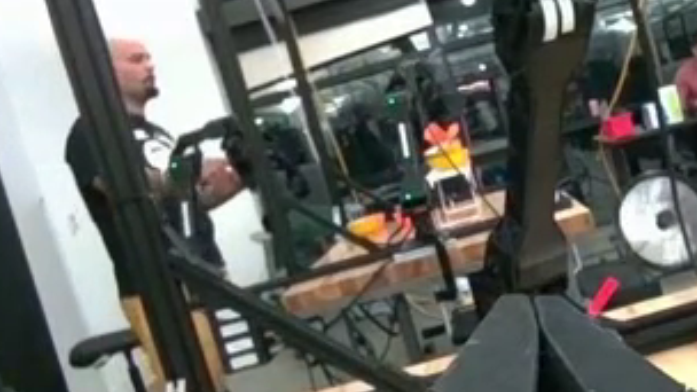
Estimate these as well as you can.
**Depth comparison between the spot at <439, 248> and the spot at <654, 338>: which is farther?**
The spot at <439, 248>

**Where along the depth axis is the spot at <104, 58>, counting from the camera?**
~0.81 metres

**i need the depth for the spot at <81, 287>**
~3.83 metres

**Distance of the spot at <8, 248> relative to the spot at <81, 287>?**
~0.36 metres

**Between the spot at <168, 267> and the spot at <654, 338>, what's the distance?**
~0.52 metres

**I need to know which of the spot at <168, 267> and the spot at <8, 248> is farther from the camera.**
The spot at <8, 248>

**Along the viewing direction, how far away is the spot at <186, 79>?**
~3.69 metres

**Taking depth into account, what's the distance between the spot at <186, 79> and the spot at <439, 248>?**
~2.15 metres

